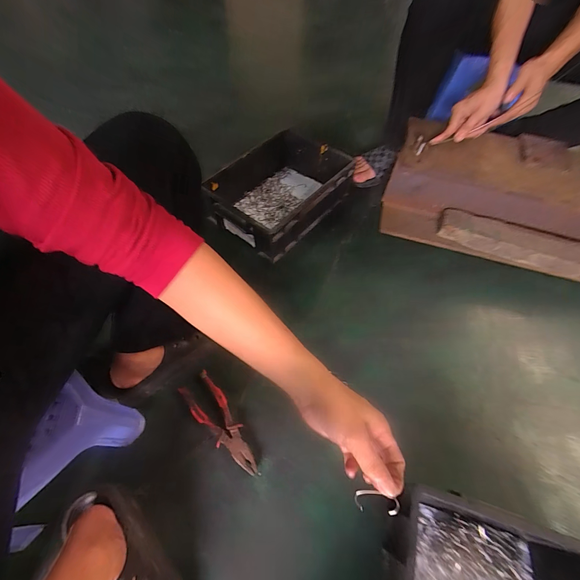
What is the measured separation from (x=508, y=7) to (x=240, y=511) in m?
1.032

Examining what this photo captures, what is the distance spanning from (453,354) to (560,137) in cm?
61.0

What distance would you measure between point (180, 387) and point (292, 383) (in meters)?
0.359

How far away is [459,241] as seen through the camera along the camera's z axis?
76.6 cm

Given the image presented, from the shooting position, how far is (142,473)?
48.1 cm

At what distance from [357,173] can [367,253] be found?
0.901ft

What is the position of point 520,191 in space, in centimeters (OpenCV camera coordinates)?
(47.3, -20.1, 60.3)

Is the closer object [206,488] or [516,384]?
[206,488]

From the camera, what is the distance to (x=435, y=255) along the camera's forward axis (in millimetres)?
760

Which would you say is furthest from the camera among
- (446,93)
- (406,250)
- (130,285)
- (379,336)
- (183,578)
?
(446,93)

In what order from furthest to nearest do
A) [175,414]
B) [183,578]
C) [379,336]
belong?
1. [379,336]
2. [175,414]
3. [183,578]

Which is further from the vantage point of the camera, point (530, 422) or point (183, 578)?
point (530, 422)

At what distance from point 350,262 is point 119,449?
607mm

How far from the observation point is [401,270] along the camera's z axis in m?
0.730

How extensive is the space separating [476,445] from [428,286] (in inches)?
13.15

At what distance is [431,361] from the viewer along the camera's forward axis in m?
0.611

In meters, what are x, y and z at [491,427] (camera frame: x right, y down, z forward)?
(0.388, 0.265, 0.567)

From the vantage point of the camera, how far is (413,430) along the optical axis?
0.559m

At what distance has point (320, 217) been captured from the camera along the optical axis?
0.782m

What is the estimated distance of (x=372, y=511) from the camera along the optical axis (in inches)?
18.56

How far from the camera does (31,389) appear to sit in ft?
1.096

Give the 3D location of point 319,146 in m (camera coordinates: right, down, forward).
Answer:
(0.080, -0.388, 0.794)

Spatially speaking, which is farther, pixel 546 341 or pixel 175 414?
pixel 546 341
